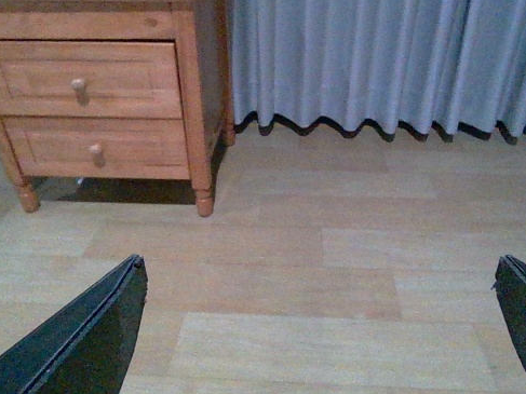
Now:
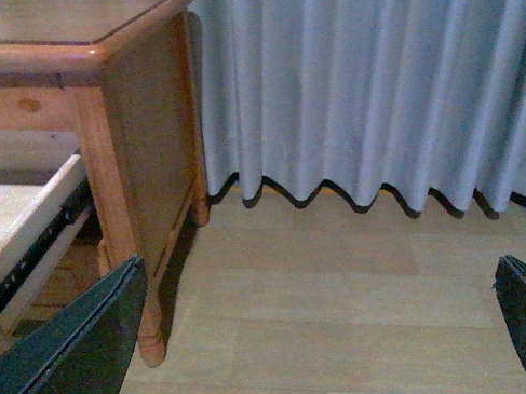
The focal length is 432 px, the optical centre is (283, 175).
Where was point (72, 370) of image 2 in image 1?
on the gripper
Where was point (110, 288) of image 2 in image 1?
on the gripper
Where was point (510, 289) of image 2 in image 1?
on the gripper
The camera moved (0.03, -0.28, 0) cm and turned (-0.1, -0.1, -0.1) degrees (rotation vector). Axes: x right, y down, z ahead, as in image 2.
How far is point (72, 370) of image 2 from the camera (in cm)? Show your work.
In image 1: it moves with the camera, so can't triangulate
Estimated depth: about 7.2 cm
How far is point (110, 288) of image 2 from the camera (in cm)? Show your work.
In image 1: it moves with the camera, so can't triangulate
Estimated depth: about 8.5 cm
